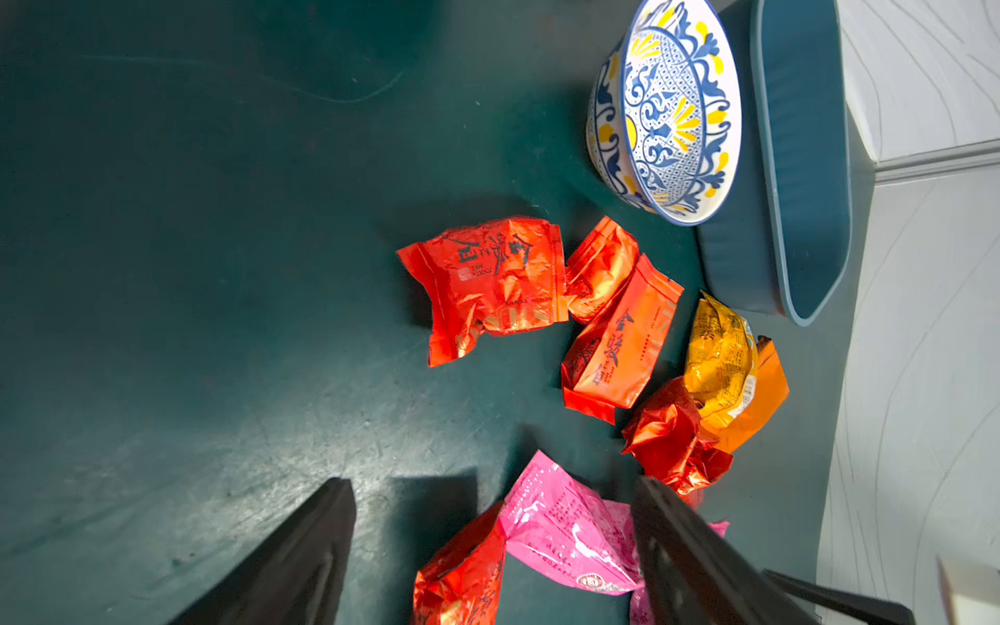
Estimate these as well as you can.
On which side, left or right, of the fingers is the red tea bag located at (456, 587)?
left
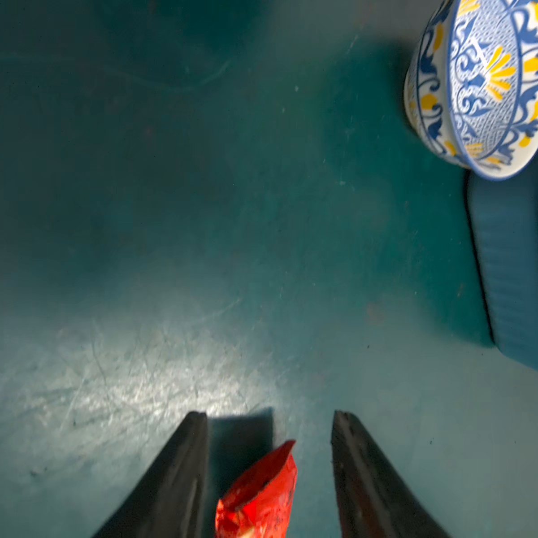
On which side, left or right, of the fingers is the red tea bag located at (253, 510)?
left
